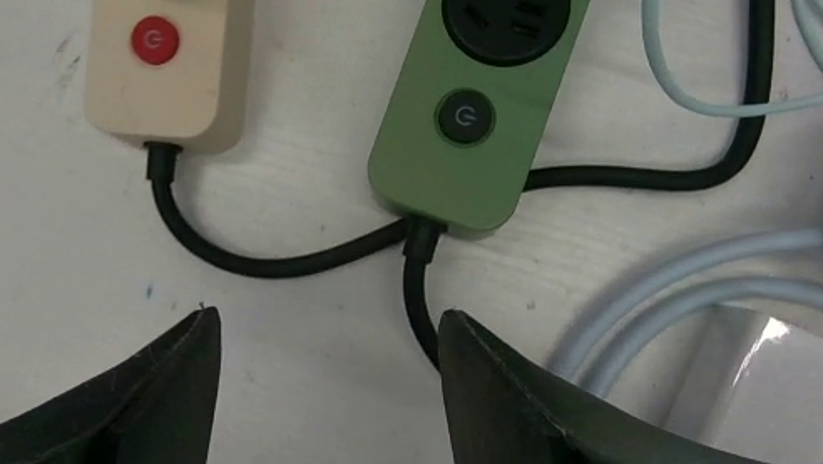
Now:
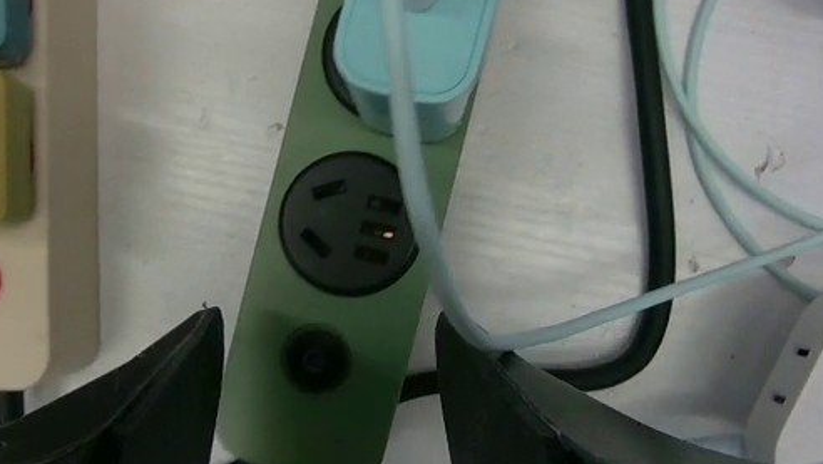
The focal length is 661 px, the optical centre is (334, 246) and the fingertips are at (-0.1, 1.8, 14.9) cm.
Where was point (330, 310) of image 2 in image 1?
[481, 77]
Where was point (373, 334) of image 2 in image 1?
[518, 99]
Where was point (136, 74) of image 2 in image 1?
out of view
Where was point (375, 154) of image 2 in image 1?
out of view
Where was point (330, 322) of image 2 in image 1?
[480, 87]
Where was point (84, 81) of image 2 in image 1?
out of view
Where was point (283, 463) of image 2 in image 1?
[427, 203]
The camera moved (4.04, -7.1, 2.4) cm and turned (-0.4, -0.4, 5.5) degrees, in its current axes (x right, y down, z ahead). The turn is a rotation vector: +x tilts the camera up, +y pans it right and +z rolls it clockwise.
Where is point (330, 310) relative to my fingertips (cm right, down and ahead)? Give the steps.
In image 1: (481, 77)
Lens distortion: small
Without the rotation = (481, 77) rotated by (0.4, 0.4, -5.5) degrees = (469, 58)
Shift in y = 58 - 310 = -252 px
Pixels from centre = 58 - 246 = -188 px
Depth = (focal length * move down - pixels from centre * move ahead) / shift = (661 * (-7.1) - (-188) * 2.4) / (-252) = (-4693.1 - (-451.2)) / (-252) = -4241.9 / (-252) = 16.8 cm
Right of the camera = (x - centre x) * depth / focal length = (330 - 334) * 16.8 / 661 = -0.1 cm
Down from the camera = (y - centre y) * depth / focal length = (310 - 246) * 16.8 / 661 = 1.6 cm
From the fingertips = (right, down, depth) - fingertips = (-0.1, 1.6, 16.8) - (-0.1, 1.8, 14.9) = (0.0, -0.2, 1.9) cm
If I closed now, would that point be between the fingertips? maybe
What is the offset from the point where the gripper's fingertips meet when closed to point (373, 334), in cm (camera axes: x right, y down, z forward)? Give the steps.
In image 1: (518, 99)
Lens distortion: small
Without the rotation = (518, 99) rotated by (0.4, 0.4, -5.5) degrees = (508, 77)
Shift in y = 77 - 334 = -257 px
Pixels from centre = 77 - 246 = -169 px
Depth = (focal length * move down - pixels from centre * move ahead) / shift = (661 * (-7.1) - (-169) * 2.4) / (-257) = (-4693.1 - (-405.6)) / (-257) = -4287.5 / (-257) = 16.7 cm
Right of the camera = (x - centre x) * depth / focal length = (373 - 334) * 16.7 / 661 = 1.0 cm
Down from the camera = (y - centre y) * depth / focal length = (334 - 246) * 16.7 / 661 = 2.2 cm
From the fingertips = (right, down, depth) - fingertips = (1.0, 2.2, 16.7) - (-0.1, 1.8, 14.9) = (1.1, 0.4, 1.8) cm
If I closed now, would that point be between the fingertips? maybe
